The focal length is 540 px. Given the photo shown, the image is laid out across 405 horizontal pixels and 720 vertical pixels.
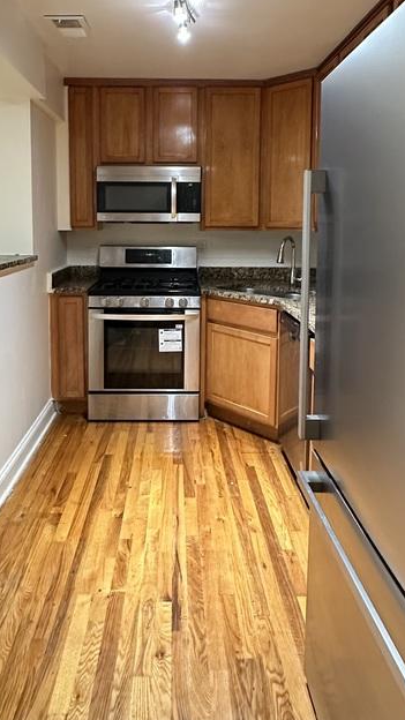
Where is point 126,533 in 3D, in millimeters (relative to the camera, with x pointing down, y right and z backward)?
(726, -337, -2490)

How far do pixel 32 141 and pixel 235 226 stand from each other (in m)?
1.50

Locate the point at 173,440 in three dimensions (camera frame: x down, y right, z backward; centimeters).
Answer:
(47, -19, -346)

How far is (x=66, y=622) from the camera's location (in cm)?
198

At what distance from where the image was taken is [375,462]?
3.47 ft

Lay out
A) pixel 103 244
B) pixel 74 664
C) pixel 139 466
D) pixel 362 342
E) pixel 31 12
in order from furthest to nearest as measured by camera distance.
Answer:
pixel 103 244
pixel 139 466
pixel 31 12
pixel 74 664
pixel 362 342

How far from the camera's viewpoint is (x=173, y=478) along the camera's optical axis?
298 cm

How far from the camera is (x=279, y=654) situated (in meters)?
1.89

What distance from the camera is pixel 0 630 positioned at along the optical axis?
76.0 inches

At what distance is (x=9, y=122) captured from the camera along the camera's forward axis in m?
2.79

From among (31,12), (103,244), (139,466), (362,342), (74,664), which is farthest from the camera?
(103,244)

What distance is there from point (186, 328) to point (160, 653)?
6.59 feet

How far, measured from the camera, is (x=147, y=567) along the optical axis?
2278 mm

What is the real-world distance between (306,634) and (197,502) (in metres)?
1.10

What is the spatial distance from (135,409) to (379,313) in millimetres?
2825

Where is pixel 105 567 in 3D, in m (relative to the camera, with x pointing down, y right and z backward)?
(0.78, -0.39, -2.27)

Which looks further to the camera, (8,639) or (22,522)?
(22,522)

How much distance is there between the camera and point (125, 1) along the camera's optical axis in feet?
7.03

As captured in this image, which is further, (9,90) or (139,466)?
(139,466)

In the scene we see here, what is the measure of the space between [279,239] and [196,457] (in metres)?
1.77

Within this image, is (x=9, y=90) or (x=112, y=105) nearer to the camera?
(x=9, y=90)

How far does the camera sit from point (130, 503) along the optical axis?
2.73 m

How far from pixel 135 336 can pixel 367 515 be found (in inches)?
101
